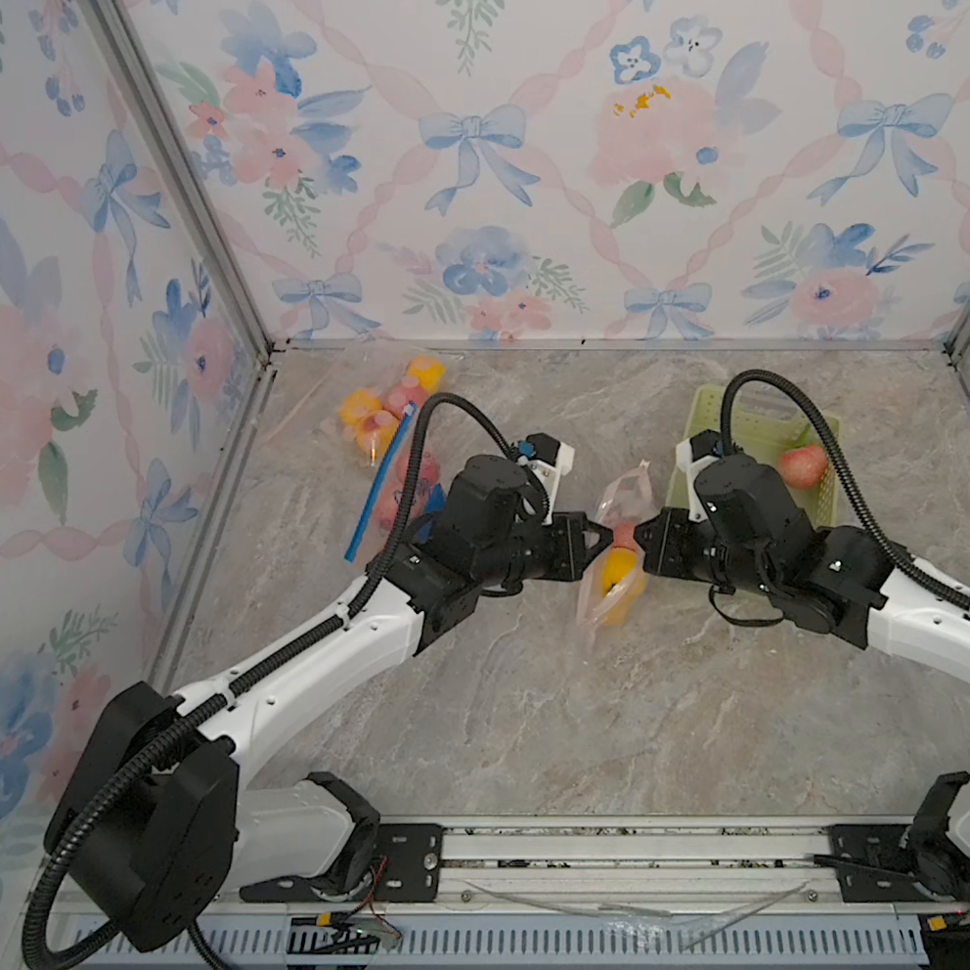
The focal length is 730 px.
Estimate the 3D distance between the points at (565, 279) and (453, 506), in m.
0.62
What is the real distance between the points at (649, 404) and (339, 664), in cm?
72.8
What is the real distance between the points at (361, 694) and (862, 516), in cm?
62.3
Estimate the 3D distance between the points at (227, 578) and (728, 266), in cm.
85.6
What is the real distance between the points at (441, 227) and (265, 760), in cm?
80.0
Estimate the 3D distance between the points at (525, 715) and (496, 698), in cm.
4.0
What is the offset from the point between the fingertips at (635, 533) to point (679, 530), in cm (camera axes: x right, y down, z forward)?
3.3, -1.8, -9.6
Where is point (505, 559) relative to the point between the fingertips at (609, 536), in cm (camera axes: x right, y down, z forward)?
-10.4, 0.3, -12.2
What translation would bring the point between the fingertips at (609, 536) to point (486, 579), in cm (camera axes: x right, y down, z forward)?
-12.0, 1.9, -13.1
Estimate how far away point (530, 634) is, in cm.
91.3
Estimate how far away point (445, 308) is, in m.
1.21
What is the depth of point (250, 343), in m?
1.22
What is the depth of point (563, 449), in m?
0.75
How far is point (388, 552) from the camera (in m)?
0.56
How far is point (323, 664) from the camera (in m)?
0.50
